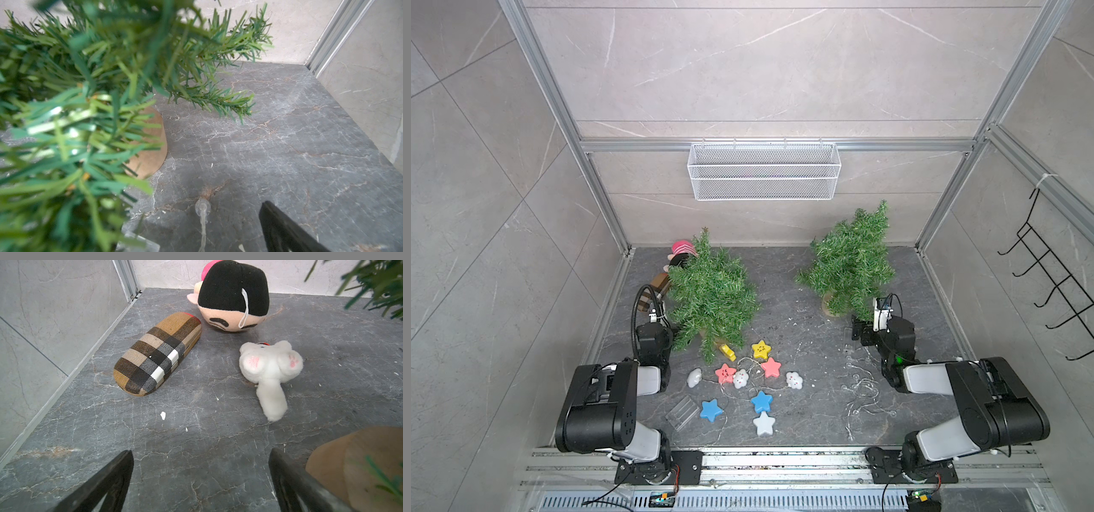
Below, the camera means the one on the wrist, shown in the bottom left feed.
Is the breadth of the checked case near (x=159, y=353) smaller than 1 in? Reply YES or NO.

NO

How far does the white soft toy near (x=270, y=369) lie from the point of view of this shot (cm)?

16.7 cm

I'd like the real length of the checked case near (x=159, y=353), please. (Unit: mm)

155 mm

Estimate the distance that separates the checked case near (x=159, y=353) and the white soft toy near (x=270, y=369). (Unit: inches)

5.6 in

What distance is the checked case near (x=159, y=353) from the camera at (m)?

0.188 m

